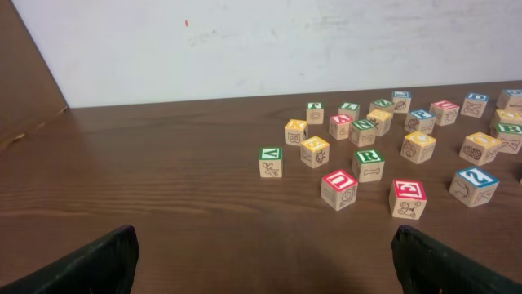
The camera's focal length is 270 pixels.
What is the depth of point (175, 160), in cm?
42.6
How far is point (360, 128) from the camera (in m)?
0.396
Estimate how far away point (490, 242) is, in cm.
25.6
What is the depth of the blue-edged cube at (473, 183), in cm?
30.6
